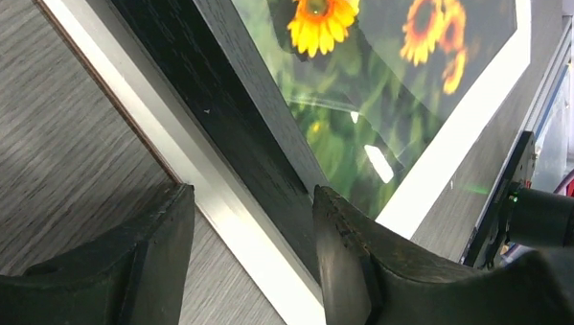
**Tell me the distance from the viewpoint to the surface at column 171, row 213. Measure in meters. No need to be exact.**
about 0.11 meters

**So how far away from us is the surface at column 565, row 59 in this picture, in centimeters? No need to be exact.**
about 61 centimeters

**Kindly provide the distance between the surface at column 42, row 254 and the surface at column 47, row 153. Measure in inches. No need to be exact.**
about 1 inch

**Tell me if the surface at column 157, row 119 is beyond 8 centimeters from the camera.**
yes

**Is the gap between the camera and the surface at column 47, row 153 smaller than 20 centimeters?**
yes

